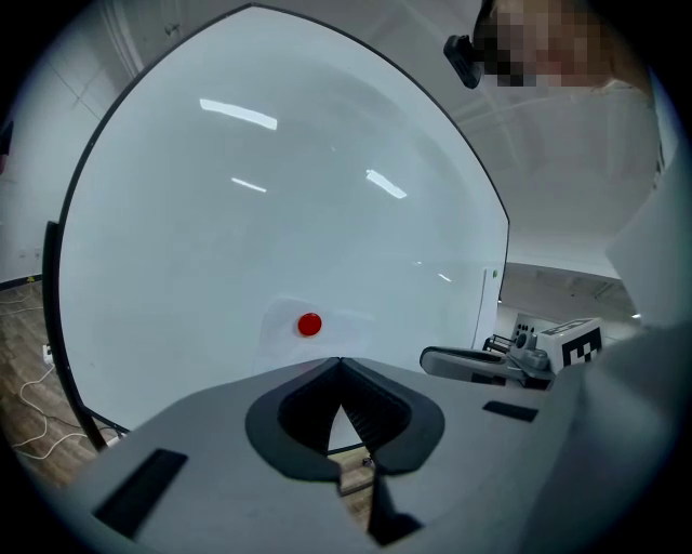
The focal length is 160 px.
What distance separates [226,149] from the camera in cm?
12.6

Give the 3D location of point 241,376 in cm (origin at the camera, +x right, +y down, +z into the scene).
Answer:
(-12.8, 12.3, 16.3)

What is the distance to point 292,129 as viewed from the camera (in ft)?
0.501

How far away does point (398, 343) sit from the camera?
10.73 inches

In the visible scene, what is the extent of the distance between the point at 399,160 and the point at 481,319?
22.07 inches

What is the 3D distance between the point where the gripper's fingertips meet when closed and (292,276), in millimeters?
112

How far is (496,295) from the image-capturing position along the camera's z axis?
0.522 m

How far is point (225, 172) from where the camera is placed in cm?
13.1

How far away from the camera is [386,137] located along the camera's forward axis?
0.211m

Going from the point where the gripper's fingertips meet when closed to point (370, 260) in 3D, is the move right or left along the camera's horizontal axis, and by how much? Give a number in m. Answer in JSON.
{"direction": "right", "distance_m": 0.026}

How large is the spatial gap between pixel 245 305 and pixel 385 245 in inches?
7.76

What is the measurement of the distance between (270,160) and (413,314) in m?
0.314

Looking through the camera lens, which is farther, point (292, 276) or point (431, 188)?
point (431, 188)

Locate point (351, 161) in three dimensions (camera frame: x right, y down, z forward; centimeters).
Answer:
(0.8, -15.5, 19.3)

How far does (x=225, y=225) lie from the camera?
0.141 meters

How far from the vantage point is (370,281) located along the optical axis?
228mm

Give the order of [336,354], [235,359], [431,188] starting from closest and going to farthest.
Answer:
[235,359] → [336,354] → [431,188]

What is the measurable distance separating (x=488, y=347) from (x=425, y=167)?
2.416ft

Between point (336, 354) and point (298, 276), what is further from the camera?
point (336, 354)

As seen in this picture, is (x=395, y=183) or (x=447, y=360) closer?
(x=447, y=360)

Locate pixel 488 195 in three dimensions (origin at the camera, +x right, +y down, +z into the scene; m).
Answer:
(0.476, -0.273, 0.409)

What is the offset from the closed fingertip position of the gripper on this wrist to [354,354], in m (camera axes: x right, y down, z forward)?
(0.004, 0.063, 0.121)

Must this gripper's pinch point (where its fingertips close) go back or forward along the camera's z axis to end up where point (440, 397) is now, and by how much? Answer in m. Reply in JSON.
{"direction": "back", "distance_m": 0.058}

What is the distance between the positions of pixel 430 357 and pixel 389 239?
166mm

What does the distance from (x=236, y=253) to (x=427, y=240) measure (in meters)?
0.293

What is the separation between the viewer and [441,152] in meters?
0.277

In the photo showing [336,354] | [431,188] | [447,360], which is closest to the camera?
[447,360]
